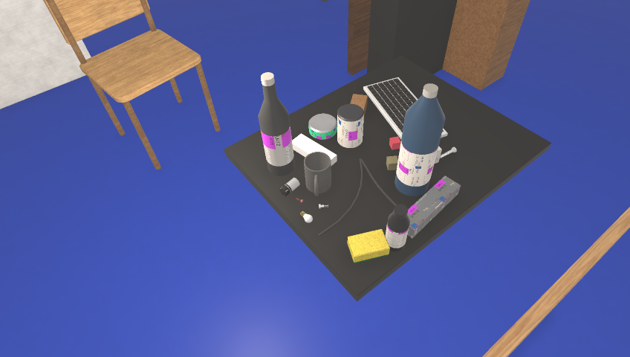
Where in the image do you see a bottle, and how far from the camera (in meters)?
(397, 227), 0.895 meters

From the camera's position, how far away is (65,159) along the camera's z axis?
7.168ft

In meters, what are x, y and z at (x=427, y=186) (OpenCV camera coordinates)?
(0.291, 0.020, 1.065)

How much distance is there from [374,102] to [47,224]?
1.62 meters

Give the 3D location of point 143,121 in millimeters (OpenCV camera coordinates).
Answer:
(-986, -326, 2359)

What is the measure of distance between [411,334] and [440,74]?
162.8 cm

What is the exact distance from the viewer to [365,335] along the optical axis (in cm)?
151.0

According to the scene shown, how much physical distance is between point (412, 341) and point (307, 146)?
2.742 feet

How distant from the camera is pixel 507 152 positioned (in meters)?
1.16

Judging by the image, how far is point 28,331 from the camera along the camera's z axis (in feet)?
5.18

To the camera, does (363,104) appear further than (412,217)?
Yes

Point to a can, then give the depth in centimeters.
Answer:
[350,126], 112.4 centimeters

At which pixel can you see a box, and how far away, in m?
(431,204), 1.003 m

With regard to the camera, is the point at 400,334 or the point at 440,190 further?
the point at 400,334

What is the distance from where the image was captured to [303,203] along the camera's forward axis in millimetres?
1071

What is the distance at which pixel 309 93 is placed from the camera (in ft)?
8.06

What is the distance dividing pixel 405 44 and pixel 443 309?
134.5cm

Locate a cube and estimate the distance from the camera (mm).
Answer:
[391, 163], 1111 mm

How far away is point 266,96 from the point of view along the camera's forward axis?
961mm

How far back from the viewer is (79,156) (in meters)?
2.19

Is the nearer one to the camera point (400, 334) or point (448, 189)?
point (448, 189)
